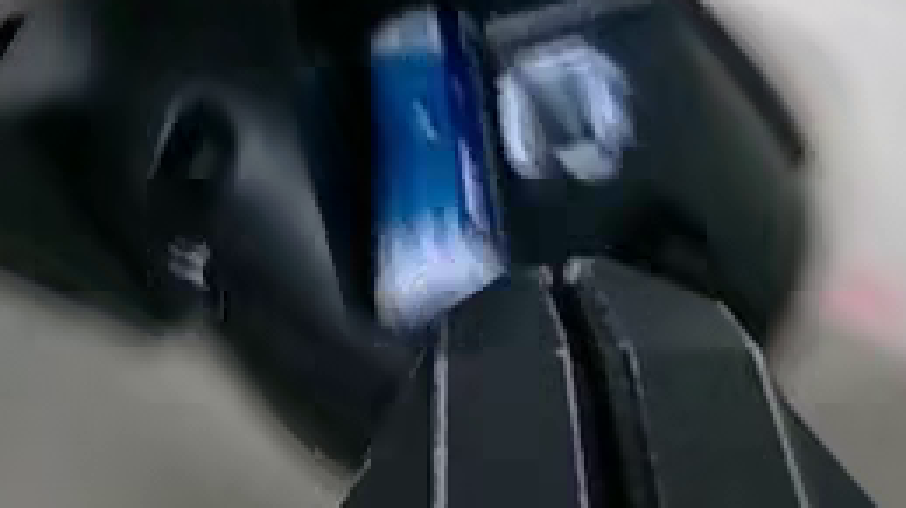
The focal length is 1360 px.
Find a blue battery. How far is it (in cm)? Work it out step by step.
Pixel: (439, 243)
Endpoints: (377, 168), (488, 166)
Size in pixels = √((488 − 377)² + (168 − 166)²) = 111 px
True size ≈ 1.0 cm
Depth = focal length × true size / size in pixels = 1360 × 1.0 / 111 = 12.3 cm
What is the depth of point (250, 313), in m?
0.12
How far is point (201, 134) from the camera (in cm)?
12.7
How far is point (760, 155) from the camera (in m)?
0.13
